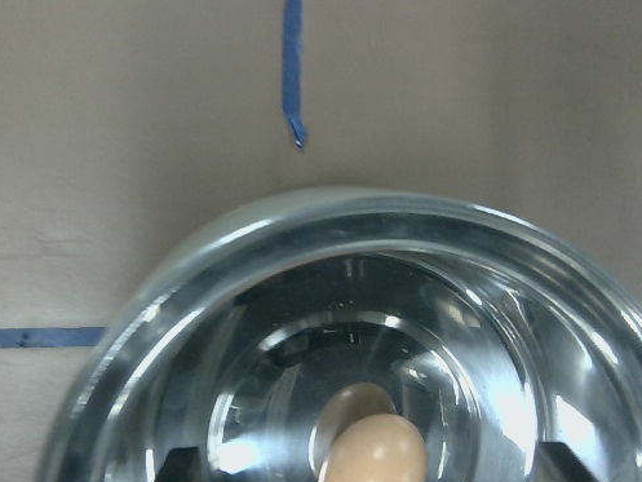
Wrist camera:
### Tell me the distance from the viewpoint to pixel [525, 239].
~20.7 cm

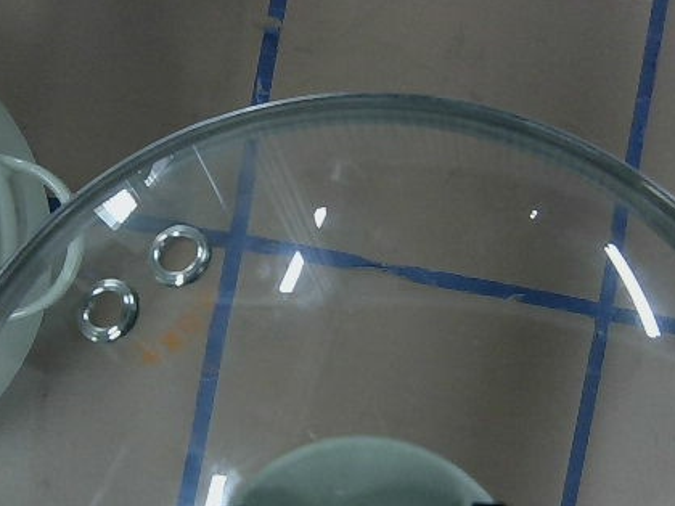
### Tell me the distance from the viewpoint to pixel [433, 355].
~45.5 cm

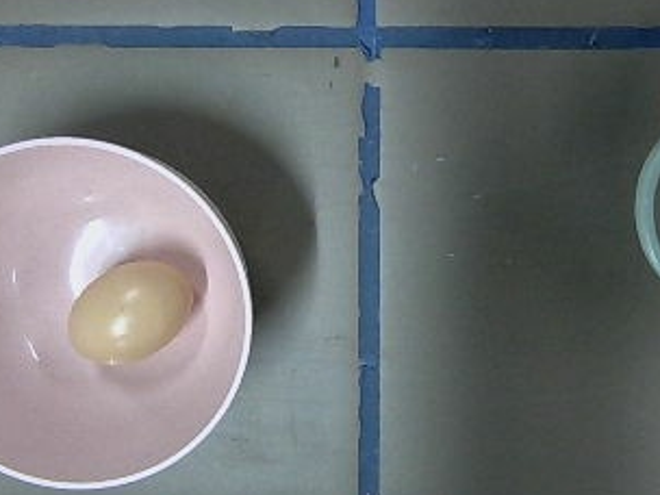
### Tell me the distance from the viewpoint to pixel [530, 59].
~45.5 cm

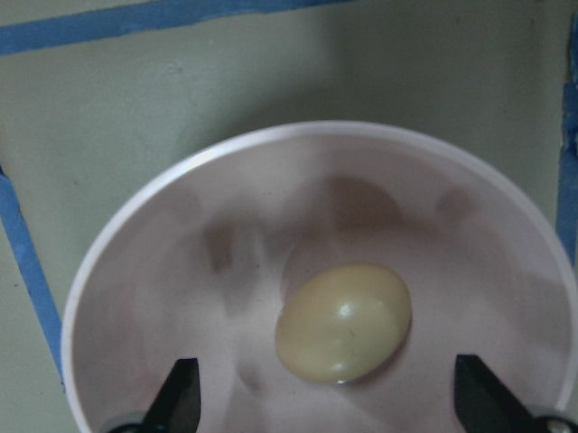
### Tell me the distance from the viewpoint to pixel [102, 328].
~13.3 cm

